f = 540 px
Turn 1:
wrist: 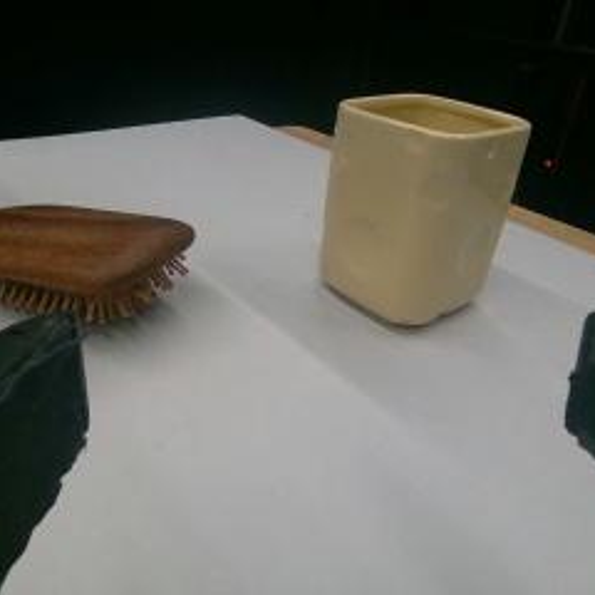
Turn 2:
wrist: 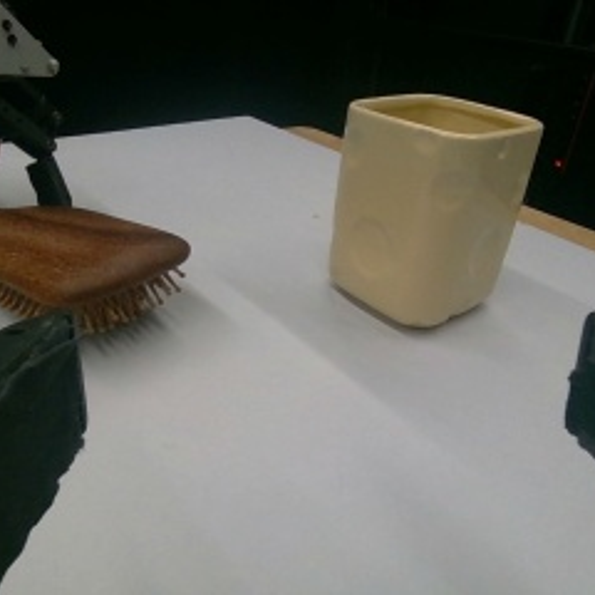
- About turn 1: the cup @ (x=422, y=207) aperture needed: 10 centimetres
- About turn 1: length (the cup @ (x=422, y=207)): 14 centimetres
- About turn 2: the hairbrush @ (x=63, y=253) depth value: 27 centimetres
